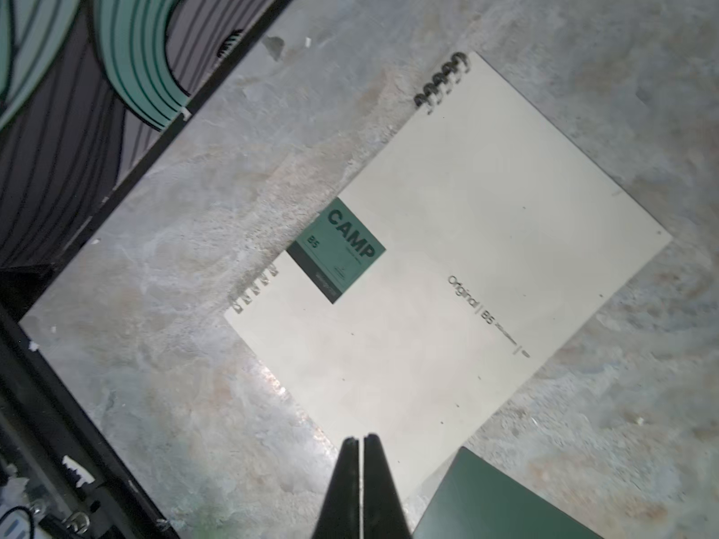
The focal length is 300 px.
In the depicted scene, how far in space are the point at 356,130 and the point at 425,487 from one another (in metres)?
0.259

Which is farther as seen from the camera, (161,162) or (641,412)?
(161,162)

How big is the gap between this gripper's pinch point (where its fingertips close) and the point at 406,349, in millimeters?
136

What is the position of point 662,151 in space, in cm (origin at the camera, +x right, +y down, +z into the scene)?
(21.4, -7.8, 21.3)

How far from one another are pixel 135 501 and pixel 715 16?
559 millimetres

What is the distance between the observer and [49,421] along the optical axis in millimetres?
256

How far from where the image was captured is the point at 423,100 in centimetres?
23.7

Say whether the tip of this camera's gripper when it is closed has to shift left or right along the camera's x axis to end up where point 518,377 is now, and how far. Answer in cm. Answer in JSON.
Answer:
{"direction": "right", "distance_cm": 11.3}

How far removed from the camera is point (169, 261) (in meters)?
0.259

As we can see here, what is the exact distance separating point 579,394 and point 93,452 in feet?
1.272

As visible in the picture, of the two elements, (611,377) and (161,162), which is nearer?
(611,377)

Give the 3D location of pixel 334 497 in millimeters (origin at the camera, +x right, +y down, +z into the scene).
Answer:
(-6, 49, 68)

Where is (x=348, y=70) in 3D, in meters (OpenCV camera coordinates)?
(-0.009, -0.151, 0.248)

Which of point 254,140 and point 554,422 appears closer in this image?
point 554,422

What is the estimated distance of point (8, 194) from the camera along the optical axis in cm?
23.1

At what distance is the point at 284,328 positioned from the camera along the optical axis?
9.41 inches

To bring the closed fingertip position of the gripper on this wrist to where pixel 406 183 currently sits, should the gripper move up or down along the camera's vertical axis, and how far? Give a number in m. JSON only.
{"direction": "up", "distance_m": 0.114}

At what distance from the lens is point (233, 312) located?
0.810ft

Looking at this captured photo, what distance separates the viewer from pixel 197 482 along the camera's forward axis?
244 mm

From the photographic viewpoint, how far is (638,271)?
0.209m

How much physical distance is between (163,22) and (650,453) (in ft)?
1.474

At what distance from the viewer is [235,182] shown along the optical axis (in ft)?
0.840

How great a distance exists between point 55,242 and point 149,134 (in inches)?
5.01

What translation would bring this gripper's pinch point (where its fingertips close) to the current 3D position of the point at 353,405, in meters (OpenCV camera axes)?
(-0.005, 0.045, 0.134)

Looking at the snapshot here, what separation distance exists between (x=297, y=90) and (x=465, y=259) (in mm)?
188
